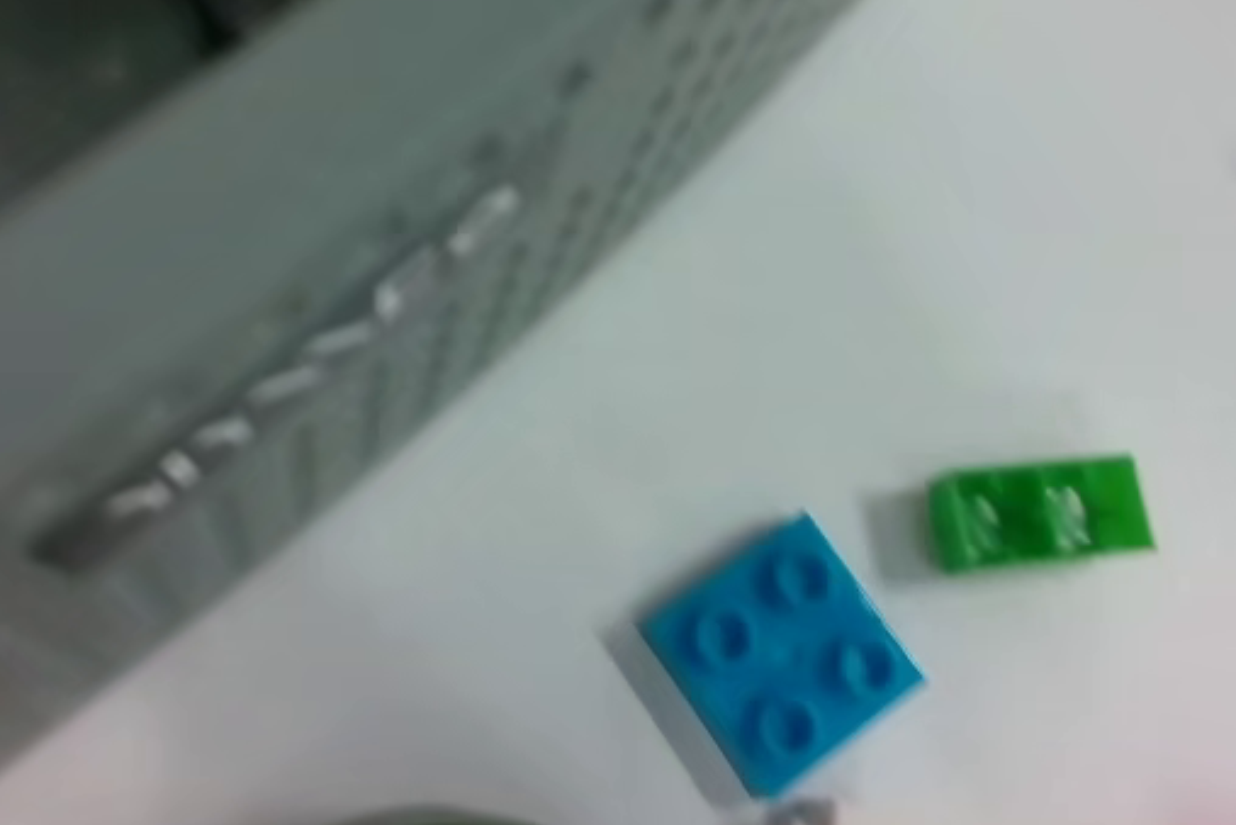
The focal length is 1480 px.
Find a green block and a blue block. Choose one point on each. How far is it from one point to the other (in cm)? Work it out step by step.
Green block: at (1042, 512), depth ≈ 24.0 cm
Blue block: at (779, 650), depth ≈ 23.0 cm
Offset in the image plane ≈ 4.9 cm
Depth offset = 24.0 - 23.0 = 1.0 cm
Total distance = √(offset in the image plane² + depth offset²) = √(4.9² + 1.0²) = 5.0 cm
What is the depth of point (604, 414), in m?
0.248
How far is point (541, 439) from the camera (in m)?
0.246
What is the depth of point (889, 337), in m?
0.259
